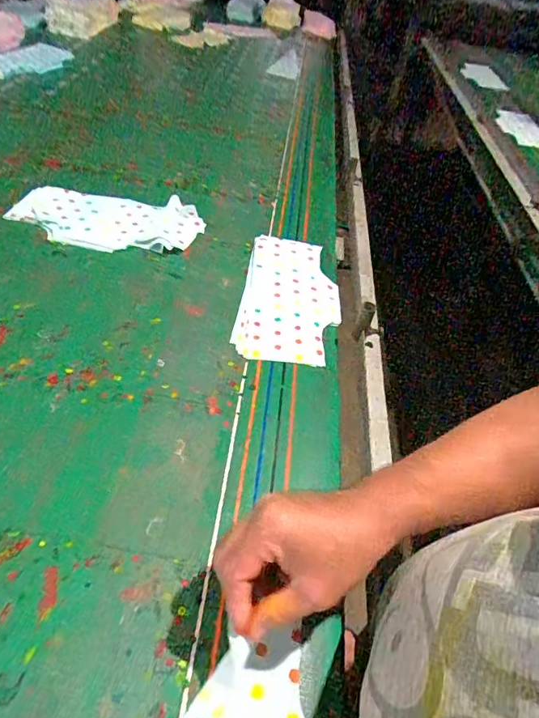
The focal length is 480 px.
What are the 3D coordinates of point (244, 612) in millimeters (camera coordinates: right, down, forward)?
(-19, 184, 352)

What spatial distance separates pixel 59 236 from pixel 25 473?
0.437 metres

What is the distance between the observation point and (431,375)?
3.744ft

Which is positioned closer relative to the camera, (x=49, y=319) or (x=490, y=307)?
(x=49, y=319)

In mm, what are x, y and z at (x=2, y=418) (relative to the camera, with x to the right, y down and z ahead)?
(-289, 64, 518)

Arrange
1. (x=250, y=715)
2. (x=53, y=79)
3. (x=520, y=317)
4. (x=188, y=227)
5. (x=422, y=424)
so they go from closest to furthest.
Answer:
(x=250, y=715) → (x=188, y=227) → (x=520, y=317) → (x=422, y=424) → (x=53, y=79)

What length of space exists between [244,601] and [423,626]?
126 millimetres

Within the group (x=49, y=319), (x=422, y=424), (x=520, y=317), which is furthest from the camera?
(x=422, y=424)

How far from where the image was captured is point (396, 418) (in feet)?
3.929

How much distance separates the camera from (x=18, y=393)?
54.2 cm

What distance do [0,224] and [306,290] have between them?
0.510m

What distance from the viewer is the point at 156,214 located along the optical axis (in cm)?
82.7

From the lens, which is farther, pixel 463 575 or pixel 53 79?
pixel 53 79

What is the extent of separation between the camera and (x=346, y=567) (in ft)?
1.125

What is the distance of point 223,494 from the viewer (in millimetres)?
485

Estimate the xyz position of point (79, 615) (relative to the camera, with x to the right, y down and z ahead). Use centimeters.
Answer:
(-15.3, 20.7, 39.1)

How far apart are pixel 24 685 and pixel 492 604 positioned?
33.2 cm

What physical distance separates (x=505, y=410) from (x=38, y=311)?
0.575 m

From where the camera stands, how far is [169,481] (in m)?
0.488

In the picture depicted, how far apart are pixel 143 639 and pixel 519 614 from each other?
0.282m

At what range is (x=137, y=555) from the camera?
43.1 cm

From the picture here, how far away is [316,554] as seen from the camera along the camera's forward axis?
34.3 cm

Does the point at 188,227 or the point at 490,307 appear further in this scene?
the point at 490,307
